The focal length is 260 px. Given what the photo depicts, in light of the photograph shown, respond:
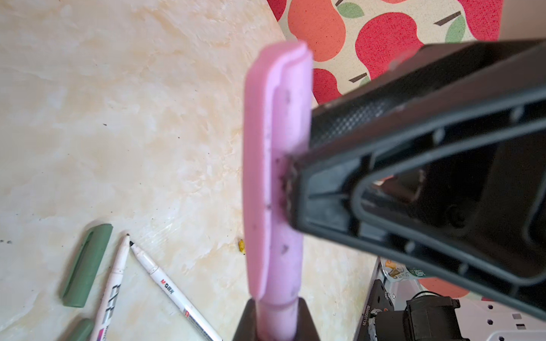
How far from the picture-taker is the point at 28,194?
19.4 cm

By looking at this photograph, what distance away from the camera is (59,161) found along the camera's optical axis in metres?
0.21

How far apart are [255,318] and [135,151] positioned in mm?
235

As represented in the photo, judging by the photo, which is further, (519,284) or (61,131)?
(61,131)

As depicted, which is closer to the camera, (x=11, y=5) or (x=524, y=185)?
(x=524, y=185)

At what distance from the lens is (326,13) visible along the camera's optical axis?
62.9 centimetres

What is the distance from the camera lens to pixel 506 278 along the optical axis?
2.54 inches

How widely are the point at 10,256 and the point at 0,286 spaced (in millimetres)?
17

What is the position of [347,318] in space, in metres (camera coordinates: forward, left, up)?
(0.429, -0.124, -0.228)

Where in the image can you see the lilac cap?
[274, 161]

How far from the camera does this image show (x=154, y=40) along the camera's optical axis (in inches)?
12.93

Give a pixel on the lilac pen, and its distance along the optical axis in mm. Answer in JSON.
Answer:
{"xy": [276, 313], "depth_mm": 68}

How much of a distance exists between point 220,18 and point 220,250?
379 mm

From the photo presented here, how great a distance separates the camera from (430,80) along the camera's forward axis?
75mm

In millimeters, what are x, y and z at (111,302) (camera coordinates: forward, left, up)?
(201, 125, -95)

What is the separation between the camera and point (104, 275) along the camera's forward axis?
0.21 meters

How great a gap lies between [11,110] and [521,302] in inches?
12.29

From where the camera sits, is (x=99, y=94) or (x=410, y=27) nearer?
(x=99, y=94)

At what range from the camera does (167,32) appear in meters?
0.35
